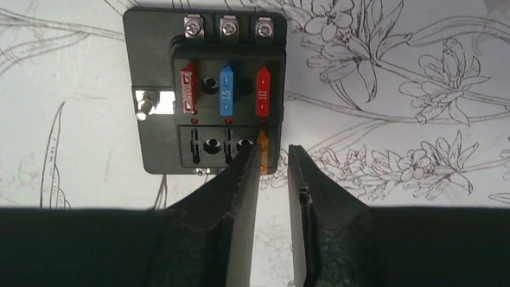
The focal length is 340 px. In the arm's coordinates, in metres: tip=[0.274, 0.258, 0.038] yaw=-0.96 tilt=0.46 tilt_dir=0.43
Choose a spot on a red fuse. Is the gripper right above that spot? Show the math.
Red fuse: at (263, 77)
Going straight down, the gripper lands at: (264, 137)
Gap right in the image ≈ 0.001 m
Gap up in the image ≈ 0.031 m
Image right, in the arm's axes = (cos(yaw), sin(yaw)) = (cos(-0.96), sin(-0.96)) = (0.574, -0.819)
Image up, in the arm's axes = (-sin(yaw), cos(yaw)) = (0.819, 0.574)
Move = gap right * image right + gap up * image up = 0.001 * (0.574, -0.819) + 0.031 * (0.819, 0.574) = (0.026, 0.017) m
Goal = tip + move = (0.274, 0.258) + (0.026, 0.017) = (0.300, 0.275) m
Length of the move = sqrt(0.026^2 + 0.017^2) = 0.031 m
Lined up (within 0.02 m)? 0.031 >= 0.02, so no
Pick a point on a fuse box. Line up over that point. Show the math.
Fuse box: at (207, 68)
Going straight down, the gripper lands at: (264, 137)
Gap right in the image ≈ -0.023 m
Gap up in the image ≈ 0.035 m
Image right, in the arm's axes = (cos(yaw), sin(yaw)) = (cos(-0.96), sin(-0.96)) = (0.574, -0.819)
Image up, in the arm's axes = (-sin(yaw), cos(yaw)) = (0.819, 0.574)
Move = gap right * image right + gap up * image up = -0.023 * (0.574, -0.819) + 0.035 * (0.819, 0.574) = (0.015, 0.039) m
Goal = tip + move = (0.274, 0.258) + (0.015, 0.039) = (0.289, 0.297) m
Length of the move = sqrt(0.015^2 + 0.039^2) = 0.042 m
Already lined up (within 0.02 m)? 0.042 >= 0.02, so no
